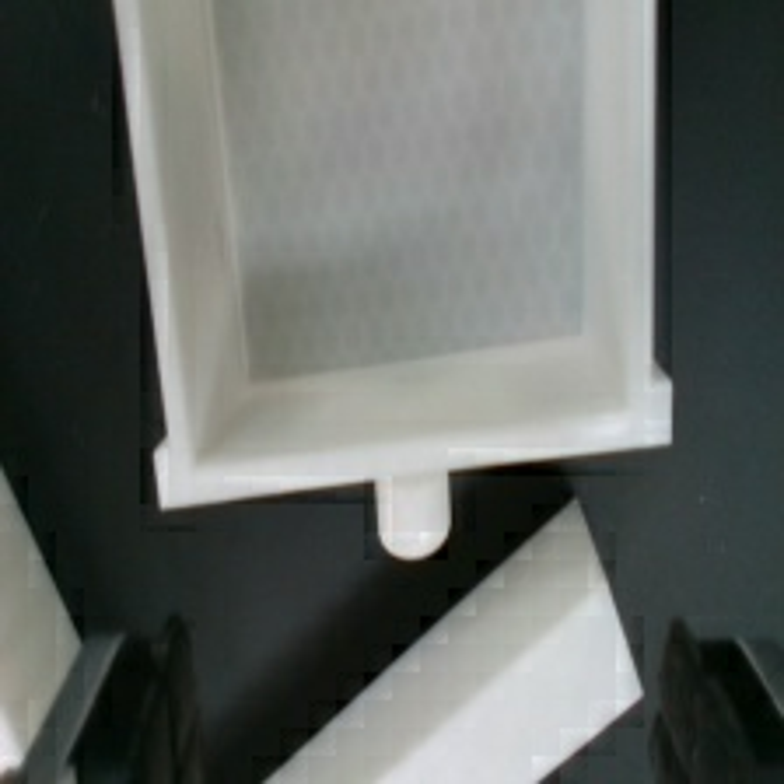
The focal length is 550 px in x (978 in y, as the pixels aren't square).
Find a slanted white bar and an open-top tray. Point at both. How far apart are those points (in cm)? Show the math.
Slanted white bar: pixel (526, 666), depth ≈ 14.0 cm
Open-top tray: pixel (404, 246), depth ≈ 15.5 cm
Offset across the image ≈ 6.9 cm
Depth offset = 15.5 − 14.0 = 1.5 cm
Total distance = √(offset across the image² + depth offset²) = √(6.9² + 1.5²) = 7.1 cm
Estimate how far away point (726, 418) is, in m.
0.157
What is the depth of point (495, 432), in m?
0.115
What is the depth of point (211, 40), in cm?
14.8
